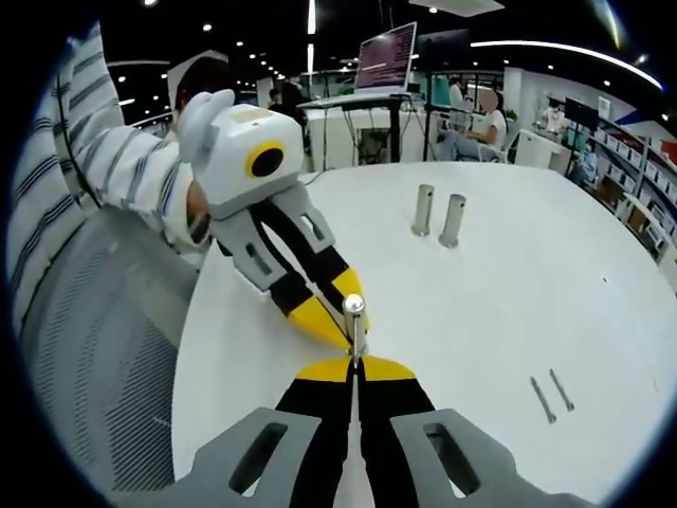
The camera is separated from the metal pin at (354, 315) by 13.1 cm.
Measured from the camera, the surface at (367, 76) is 59.2 cm away.
Between the surface at (261, 257) and the surface at (286, 252), the more distant from the lens is the surface at (286, 252).
Measured from the camera, the surface at (363, 236) is 28.5 cm away.
